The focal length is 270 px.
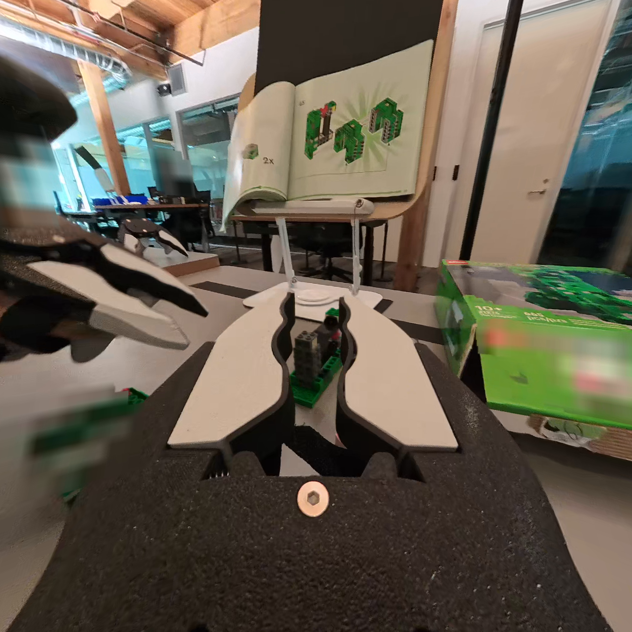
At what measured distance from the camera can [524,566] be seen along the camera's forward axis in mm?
42

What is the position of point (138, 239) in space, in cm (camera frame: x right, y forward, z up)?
(-46.6, 69.6, 20.1)

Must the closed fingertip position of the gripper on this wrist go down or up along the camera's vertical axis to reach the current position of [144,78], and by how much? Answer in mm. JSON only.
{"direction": "up", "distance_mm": 4294}

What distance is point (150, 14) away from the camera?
3908mm

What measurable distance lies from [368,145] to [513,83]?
11.713 ft

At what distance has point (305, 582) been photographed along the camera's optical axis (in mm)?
40

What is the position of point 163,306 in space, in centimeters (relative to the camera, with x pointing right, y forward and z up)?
(-27.7, 48.1, 1.6)

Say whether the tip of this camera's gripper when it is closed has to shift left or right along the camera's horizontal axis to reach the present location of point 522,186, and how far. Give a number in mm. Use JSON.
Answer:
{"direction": "right", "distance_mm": 2216}

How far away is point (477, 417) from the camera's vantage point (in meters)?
0.069

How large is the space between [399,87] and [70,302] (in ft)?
1.367

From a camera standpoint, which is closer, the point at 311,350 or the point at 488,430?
the point at 488,430

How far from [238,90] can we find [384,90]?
16.793 feet

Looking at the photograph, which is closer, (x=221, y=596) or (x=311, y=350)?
(x=221, y=596)

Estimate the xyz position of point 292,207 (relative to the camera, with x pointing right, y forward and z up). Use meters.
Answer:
(-0.037, 0.407, 0.166)

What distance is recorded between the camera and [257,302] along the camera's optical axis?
19.02 inches

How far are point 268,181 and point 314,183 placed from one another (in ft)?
0.222

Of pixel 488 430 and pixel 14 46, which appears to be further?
pixel 14 46

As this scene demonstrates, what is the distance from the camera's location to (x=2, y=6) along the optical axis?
115.58 inches

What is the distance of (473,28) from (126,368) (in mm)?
4077

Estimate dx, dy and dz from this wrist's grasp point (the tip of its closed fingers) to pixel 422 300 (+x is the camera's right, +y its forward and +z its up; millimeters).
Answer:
(196, 347, 20)

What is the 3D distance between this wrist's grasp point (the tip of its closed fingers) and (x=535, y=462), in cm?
19.4

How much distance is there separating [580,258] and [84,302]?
4.084 m

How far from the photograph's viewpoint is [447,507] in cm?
4.9

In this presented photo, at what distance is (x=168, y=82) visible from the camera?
469.5 cm

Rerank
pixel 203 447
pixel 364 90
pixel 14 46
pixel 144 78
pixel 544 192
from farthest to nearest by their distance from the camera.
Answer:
pixel 144 78 → pixel 14 46 → pixel 544 192 → pixel 364 90 → pixel 203 447

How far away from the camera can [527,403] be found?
17.1 cm

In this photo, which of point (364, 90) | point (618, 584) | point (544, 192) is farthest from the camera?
point (544, 192)
